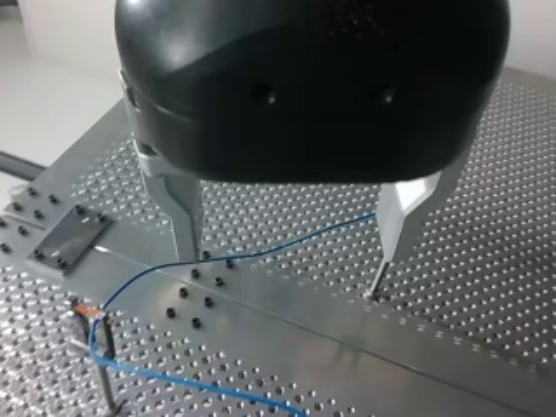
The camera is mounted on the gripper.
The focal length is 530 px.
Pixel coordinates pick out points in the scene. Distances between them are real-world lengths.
Pixel (483,284) lies at a distance from pixel (548,169) of about 28.2 cm.
Measured in 3D, the distance from pixel (258,370) to pixel (485,165) is 49.2 cm.
The camera is separated from pixel (483,284) by 64.5 cm.
